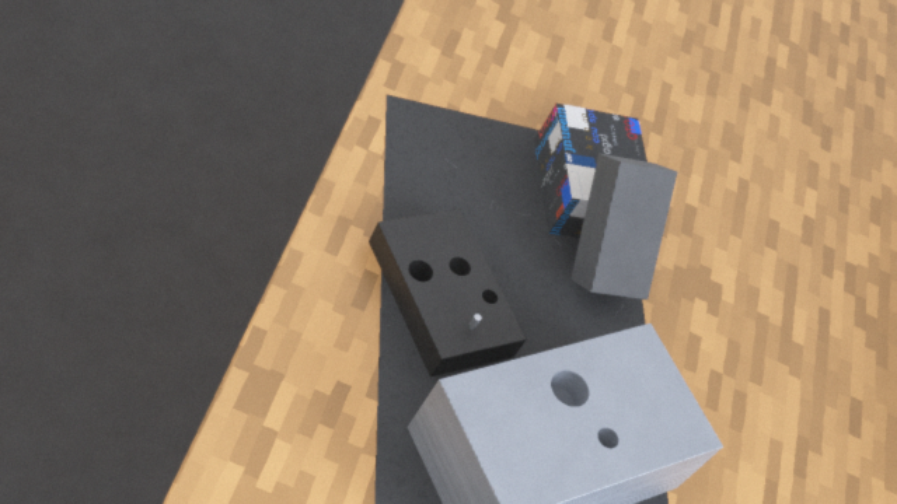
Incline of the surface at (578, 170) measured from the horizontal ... 0 degrees
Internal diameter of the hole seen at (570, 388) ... 3.0cm
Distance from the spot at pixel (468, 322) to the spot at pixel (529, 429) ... 12.2cm
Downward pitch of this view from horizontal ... 49 degrees
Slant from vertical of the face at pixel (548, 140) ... 0 degrees
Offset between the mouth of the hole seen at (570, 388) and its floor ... 2.4cm
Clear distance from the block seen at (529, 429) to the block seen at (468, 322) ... 3.2cm
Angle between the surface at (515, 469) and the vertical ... 90 degrees
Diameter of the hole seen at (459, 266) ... 1.8cm
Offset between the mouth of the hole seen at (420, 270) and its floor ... 2.2cm
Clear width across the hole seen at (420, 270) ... 2.0cm
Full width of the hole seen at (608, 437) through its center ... 1.6cm
